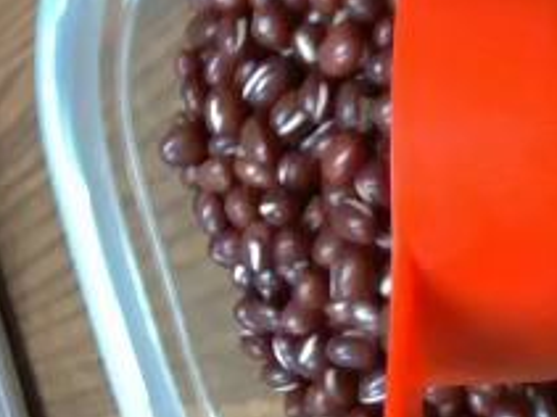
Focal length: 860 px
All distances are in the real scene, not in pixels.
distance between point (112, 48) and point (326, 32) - 0.034 metres
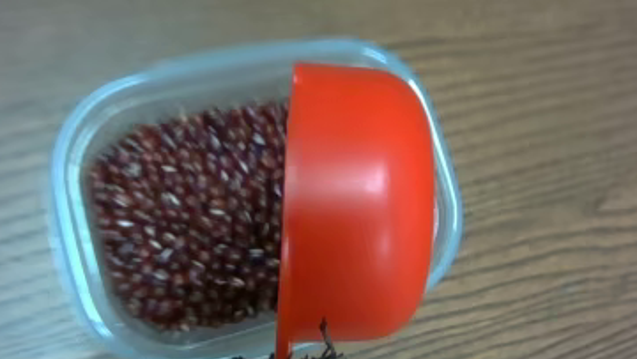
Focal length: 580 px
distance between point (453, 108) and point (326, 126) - 0.256 metres
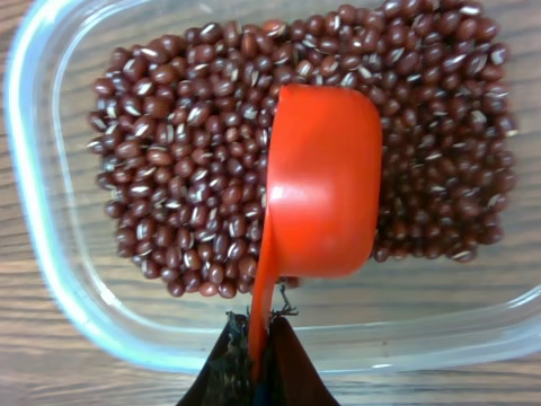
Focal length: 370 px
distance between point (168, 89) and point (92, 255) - 0.107 metres
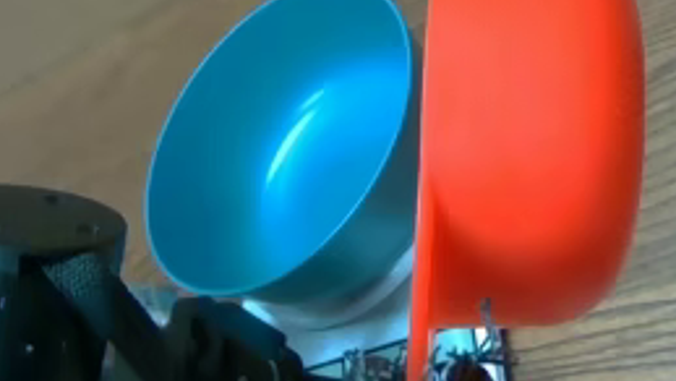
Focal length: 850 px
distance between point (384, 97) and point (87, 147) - 0.365 metres
